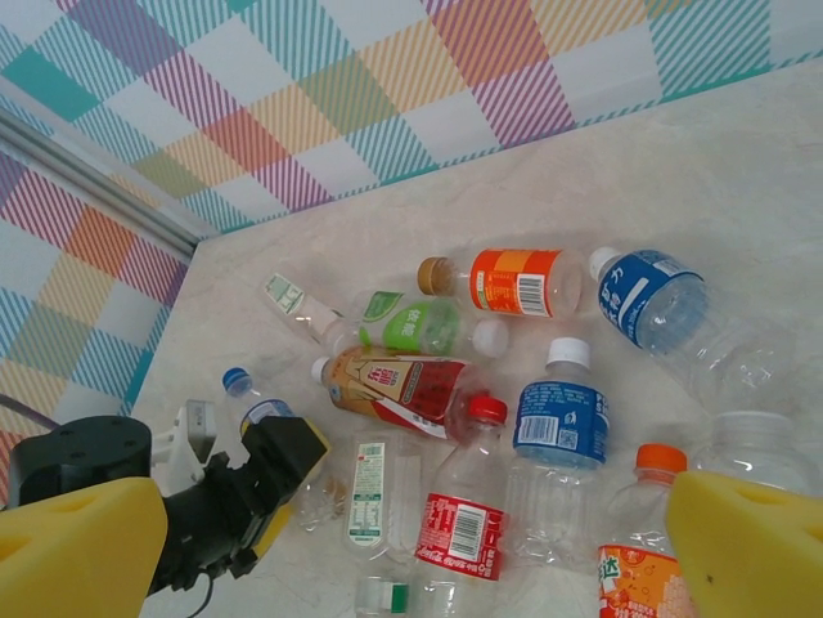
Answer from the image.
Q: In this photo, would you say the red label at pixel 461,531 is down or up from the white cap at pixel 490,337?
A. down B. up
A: A
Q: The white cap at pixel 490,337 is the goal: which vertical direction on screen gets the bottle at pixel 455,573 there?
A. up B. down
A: A
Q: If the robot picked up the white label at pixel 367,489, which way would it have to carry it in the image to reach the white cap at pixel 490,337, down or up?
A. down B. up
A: B
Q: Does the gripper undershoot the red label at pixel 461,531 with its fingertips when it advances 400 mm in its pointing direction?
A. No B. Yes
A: A
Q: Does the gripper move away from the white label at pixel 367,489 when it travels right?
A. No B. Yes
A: B
